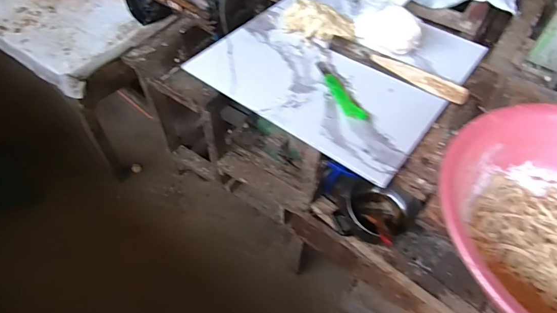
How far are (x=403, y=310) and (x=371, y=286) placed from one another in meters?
0.105

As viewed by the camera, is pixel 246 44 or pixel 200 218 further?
pixel 200 218

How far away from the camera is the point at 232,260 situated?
1.438 metres

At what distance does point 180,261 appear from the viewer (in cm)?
144.1

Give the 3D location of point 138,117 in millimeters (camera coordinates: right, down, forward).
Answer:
(-755, -210, 1997)

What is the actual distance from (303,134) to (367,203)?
1.258ft

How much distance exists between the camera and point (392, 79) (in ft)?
2.517

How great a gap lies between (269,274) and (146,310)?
1.518 ft

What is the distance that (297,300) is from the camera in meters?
1.356

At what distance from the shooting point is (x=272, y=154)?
1.207 m

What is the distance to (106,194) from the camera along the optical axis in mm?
1504

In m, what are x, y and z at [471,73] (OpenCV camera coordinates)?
(0.417, -0.180, 0.797)

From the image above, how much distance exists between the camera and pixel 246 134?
128.9 centimetres

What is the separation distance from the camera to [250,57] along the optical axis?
32.48 inches

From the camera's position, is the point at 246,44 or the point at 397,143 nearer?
the point at 397,143

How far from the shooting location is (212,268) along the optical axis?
1.433 m

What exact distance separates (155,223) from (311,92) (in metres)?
1.025

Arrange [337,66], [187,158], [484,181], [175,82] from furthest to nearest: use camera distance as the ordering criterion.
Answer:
[187,158] → [175,82] → [337,66] → [484,181]

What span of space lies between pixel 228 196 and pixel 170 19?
70.5 centimetres

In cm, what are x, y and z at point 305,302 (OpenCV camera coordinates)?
(9.9, 53.5, 134.8)

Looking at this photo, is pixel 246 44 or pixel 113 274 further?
pixel 113 274

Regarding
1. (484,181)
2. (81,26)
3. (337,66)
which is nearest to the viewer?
(484,181)

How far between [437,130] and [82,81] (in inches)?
41.17
